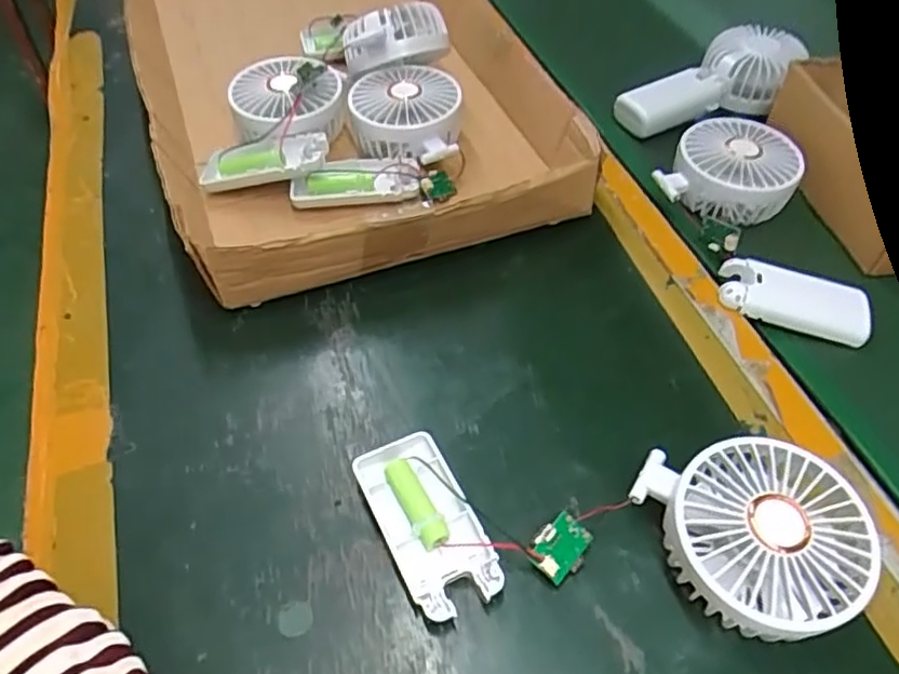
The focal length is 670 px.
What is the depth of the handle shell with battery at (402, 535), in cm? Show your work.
Endpoints: (377, 447), (456, 618)
True span: about 9.5 cm
Apparent span = sqrt((456 - 377)^2 + (618 - 447)^2) = 188 px
Distance from the camera = focal length * true span / apparent span = 670 * 9.5 / 188 = 33.9 cm
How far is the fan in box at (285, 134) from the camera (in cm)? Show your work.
Endpoints: (202, 187), (343, 76)
True span: about 13.7 cm
Apparent span = sqrt((343 - 202)^2 + (187 - 76)^2) = 179 px
Distance from the camera = focal length * true span / apparent span = 670 * 13.7 / 179 = 51.3 cm
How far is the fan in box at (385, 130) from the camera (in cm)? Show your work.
Endpoints: (289, 185), (455, 185)
True span: about 12.6 cm
Apparent span = 455 - 289 = 166 px
Distance from the camera = focal length * true span / apparent span = 670 * 12.6 / 166 = 50.9 cm
